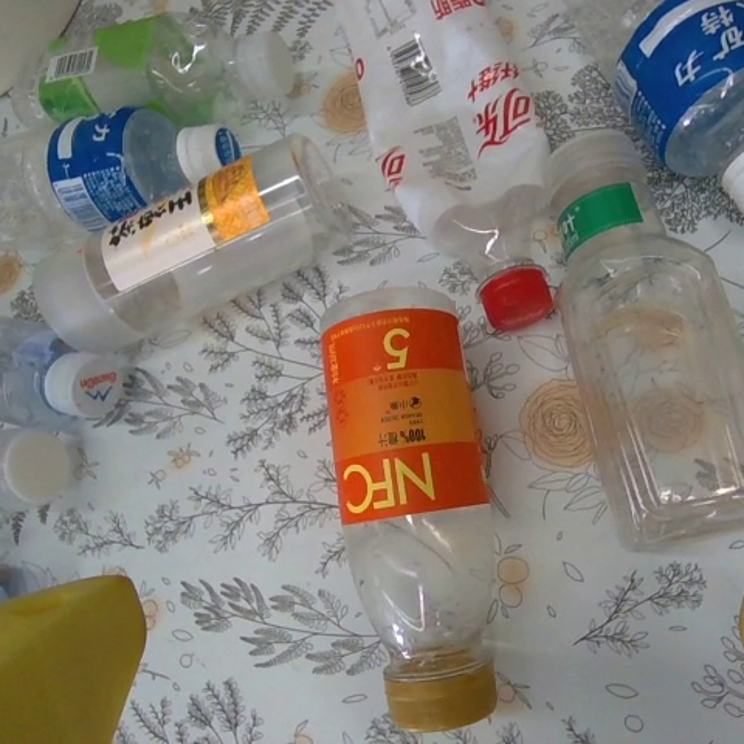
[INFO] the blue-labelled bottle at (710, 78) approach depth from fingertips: 177 millimetres
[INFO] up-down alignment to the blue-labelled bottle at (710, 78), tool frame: up: 76 millimetres
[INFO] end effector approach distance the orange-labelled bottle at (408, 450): 109 millimetres
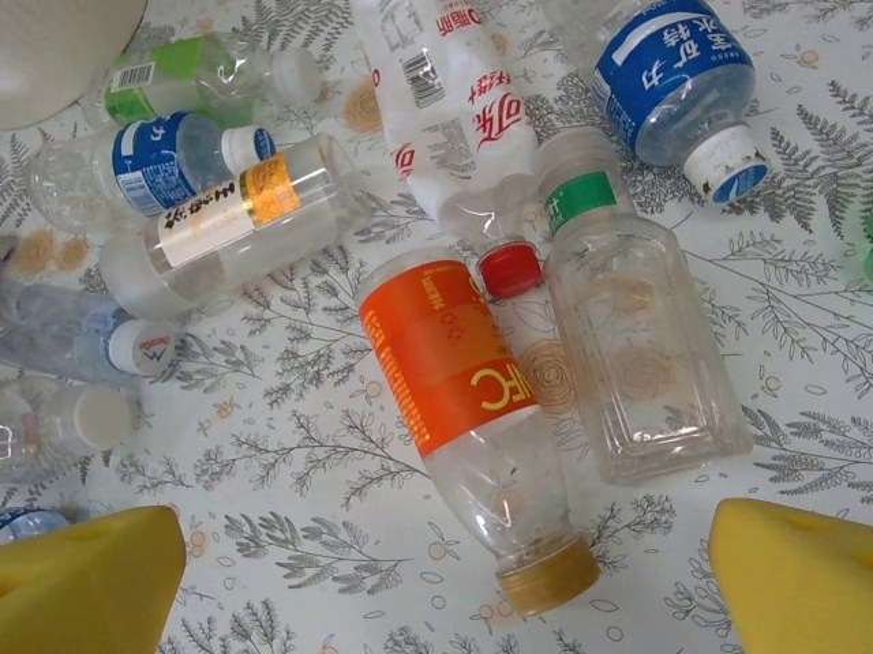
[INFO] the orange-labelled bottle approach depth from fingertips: 114 millimetres
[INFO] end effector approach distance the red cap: 182 millimetres
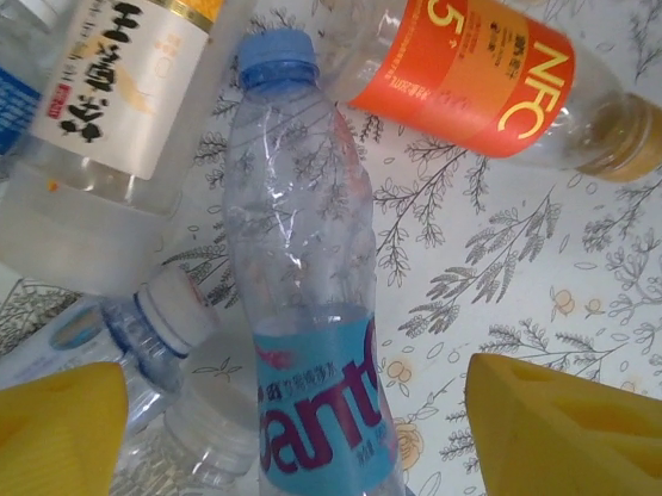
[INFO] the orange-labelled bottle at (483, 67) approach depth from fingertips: 103 millimetres
